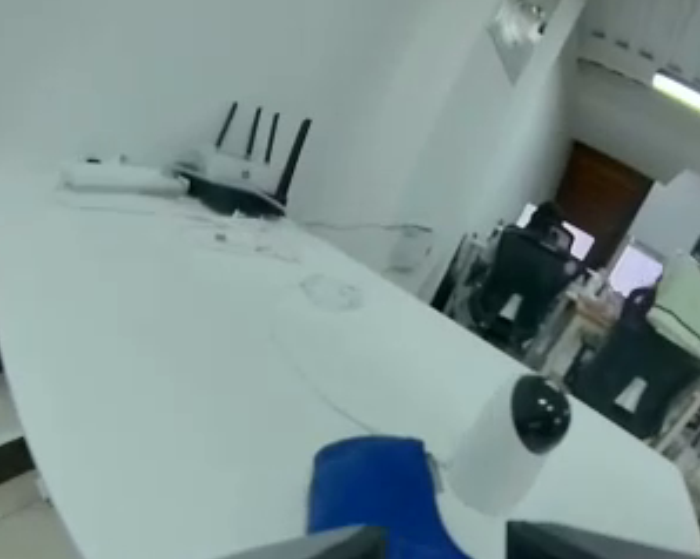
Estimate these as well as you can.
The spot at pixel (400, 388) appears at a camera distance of 36 cm.
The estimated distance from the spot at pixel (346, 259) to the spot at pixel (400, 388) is 41 cm.
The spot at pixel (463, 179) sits 160 cm from the camera.
